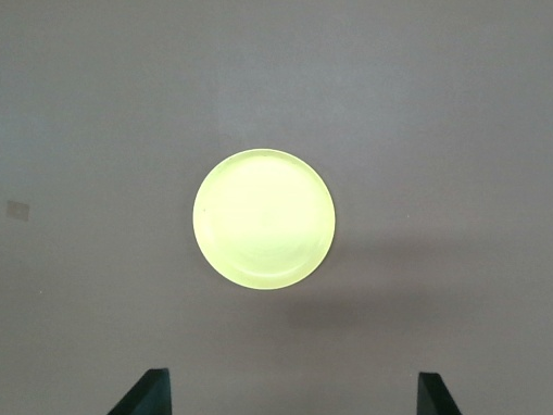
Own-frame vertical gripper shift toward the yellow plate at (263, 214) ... up
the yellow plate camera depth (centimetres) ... 56.4
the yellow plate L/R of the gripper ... left
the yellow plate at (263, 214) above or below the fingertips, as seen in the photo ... above
